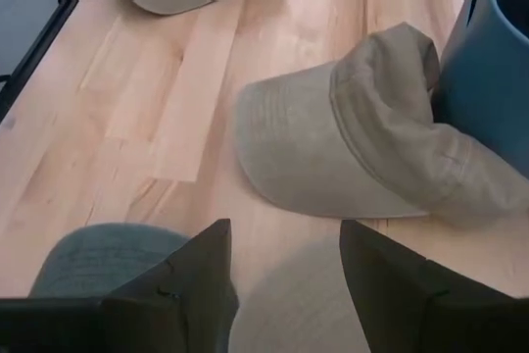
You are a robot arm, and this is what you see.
### with the dark green cap at column 105, row 260 as reference, is the tan cap at column 360, row 147 up or down in the image
Options: down | up
up

### Is the tan cap at column 360, row 147 to the left or right of the gripper in the image?
Options: left | right
right

### To put the dark green cap at column 105, row 260 where the tan cap at column 360, row 147 is, should it go right or left in the photo?
Options: left | right
right

### Will moving the gripper forward by 56 millimeters undershoot the tan cap at column 360, row 147 at the fingertips?
Options: Yes | No
Yes

